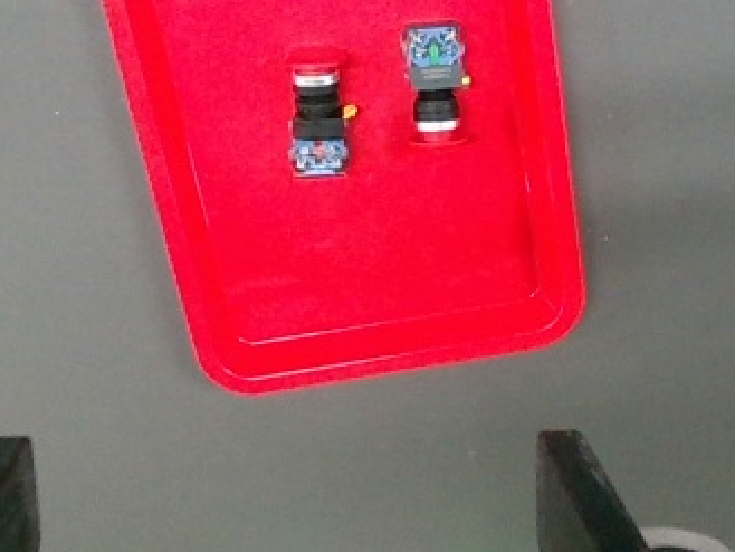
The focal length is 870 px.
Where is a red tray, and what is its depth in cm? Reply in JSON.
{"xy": [430, 255], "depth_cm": 59.7}
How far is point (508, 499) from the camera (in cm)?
65.3
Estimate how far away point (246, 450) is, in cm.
64.1
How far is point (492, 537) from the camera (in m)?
0.662
